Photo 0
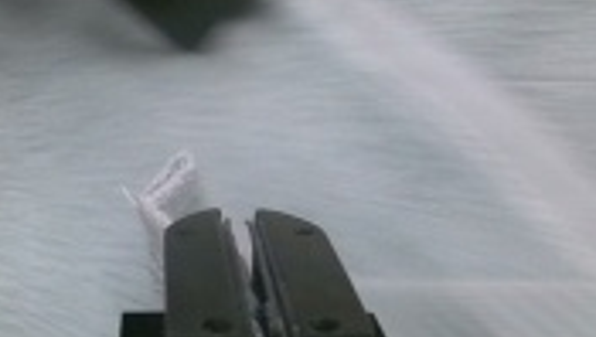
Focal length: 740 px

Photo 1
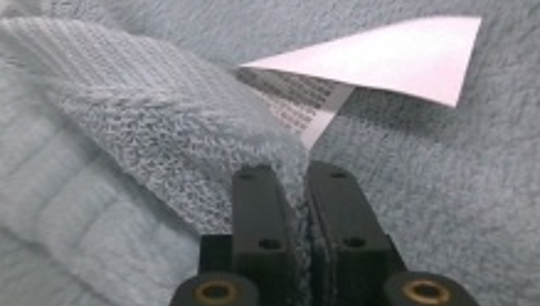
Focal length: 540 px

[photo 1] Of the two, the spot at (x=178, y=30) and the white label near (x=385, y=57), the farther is the spot at (x=178, y=30).
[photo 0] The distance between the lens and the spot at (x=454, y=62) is 7.4 inches.
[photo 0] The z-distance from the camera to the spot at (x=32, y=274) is 6.7 inches.
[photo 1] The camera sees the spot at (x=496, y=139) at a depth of 4.2 inches.
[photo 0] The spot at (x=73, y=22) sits 8.9 inches from the camera.
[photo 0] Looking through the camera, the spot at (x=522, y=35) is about 7.5 inches away.
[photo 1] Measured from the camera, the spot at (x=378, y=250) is 3.0 inches away.
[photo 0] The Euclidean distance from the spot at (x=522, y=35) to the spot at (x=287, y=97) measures 2.3 inches.
